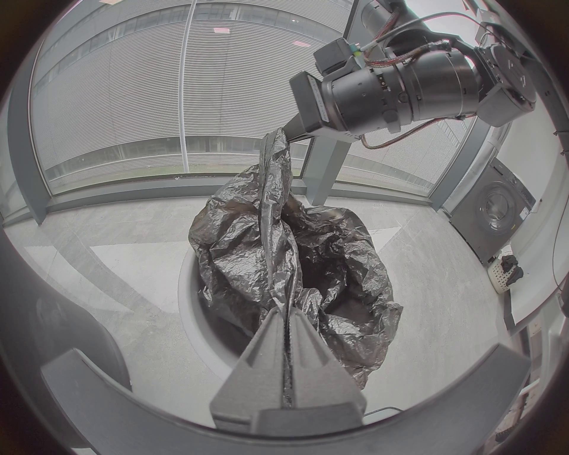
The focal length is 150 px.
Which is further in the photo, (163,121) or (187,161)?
(187,161)

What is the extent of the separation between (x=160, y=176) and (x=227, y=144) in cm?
30.1

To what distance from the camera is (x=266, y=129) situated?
51.7 cm

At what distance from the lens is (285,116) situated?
0.499 meters

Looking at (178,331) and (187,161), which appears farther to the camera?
(187,161)

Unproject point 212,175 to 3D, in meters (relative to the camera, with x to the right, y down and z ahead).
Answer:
(-0.290, -0.217, 0.563)

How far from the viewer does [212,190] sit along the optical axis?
536 millimetres

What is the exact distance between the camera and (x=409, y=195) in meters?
1.009

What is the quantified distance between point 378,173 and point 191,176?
3.251 feet

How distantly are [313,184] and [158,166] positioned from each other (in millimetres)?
632

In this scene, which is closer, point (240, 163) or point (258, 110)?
point (258, 110)

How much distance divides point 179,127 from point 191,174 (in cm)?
18.6

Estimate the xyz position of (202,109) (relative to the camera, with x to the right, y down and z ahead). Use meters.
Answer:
(-0.277, -0.408, 0.400)

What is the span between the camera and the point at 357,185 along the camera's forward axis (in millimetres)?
815

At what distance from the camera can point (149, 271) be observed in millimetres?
307

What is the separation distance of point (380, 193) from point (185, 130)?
1044 mm

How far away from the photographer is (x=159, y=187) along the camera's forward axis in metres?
0.457

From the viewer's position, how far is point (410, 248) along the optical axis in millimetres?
622

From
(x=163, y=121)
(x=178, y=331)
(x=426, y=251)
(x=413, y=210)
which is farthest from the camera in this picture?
(x=413, y=210)

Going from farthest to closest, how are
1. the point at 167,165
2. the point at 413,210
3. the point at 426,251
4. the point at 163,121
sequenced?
the point at 413,210, the point at 426,251, the point at 167,165, the point at 163,121

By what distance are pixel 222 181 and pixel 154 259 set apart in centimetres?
35.9

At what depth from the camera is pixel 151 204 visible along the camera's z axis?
1.478ft

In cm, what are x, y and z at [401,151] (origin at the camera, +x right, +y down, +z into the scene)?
(70.7, -47.5, 73.5)
